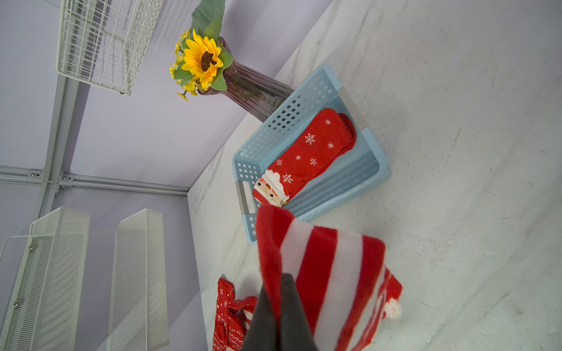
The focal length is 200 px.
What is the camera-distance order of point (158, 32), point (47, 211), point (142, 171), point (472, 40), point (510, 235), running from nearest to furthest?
1. point (510, 235)
2. point (472, 40)
3. point (158, 32)
4. point (47, 211)
5. point (142, 171)

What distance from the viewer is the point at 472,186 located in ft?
0.840

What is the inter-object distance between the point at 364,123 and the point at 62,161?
76.9 centimetres

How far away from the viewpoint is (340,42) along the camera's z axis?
0.427m

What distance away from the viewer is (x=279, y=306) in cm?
7.3

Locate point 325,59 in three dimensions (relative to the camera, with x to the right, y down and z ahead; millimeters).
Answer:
(110, -237, 447)

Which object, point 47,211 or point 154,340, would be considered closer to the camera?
point 154,340

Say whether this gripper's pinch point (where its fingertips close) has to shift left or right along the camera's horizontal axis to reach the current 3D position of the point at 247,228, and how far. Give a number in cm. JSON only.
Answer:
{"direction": "left", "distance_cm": 6.3}

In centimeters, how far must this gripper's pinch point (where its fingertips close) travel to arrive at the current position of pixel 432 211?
28.8

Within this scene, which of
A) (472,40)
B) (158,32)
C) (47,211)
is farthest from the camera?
(47,211)

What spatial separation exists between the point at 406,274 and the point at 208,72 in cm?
40.8

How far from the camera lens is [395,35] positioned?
0.351 metres

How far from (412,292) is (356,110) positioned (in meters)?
0.257

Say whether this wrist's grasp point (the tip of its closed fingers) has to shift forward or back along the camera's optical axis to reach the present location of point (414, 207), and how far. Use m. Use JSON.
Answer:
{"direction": "forward", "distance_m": 0.200}

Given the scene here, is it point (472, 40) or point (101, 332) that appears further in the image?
point (101, 332)

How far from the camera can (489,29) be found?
0.878 feet

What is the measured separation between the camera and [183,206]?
2.701 ft

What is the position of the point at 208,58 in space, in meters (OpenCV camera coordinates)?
(-0.108, -0.166, 0.310)

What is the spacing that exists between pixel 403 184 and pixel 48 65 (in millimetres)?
691

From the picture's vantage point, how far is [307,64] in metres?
0.481

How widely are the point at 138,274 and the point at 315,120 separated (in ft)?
2.092

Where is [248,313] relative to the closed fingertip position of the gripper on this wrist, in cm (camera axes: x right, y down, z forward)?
(-7.2, 27.2, 38.2)

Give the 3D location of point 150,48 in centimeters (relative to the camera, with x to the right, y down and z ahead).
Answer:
(-27.9, -25.1, 43.3)

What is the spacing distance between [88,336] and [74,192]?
1.269ft

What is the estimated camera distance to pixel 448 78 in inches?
11.44

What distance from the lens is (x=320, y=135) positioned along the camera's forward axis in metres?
0.390

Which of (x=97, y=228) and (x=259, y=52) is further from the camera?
(x=97, y=228)
